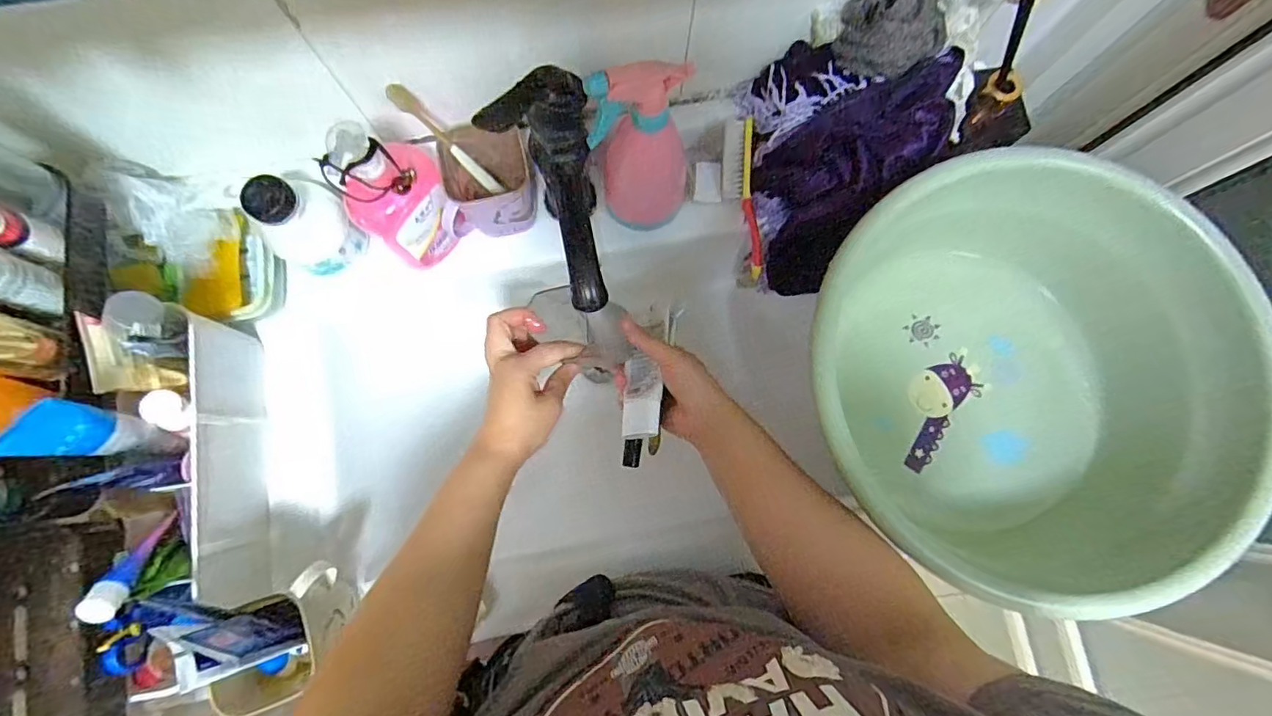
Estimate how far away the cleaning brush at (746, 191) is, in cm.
56.3
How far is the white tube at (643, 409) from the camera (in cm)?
52.9
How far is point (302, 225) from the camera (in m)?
0.47
